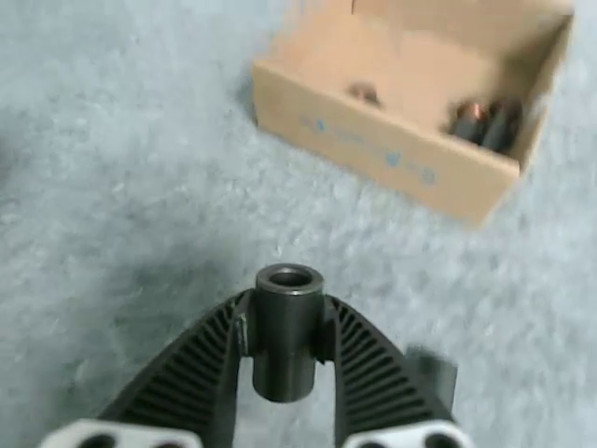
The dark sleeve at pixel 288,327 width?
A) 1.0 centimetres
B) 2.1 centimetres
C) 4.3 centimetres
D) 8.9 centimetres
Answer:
B
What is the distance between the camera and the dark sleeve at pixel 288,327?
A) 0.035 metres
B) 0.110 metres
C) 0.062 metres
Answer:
B
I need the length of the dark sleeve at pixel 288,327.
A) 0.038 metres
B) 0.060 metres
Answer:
A
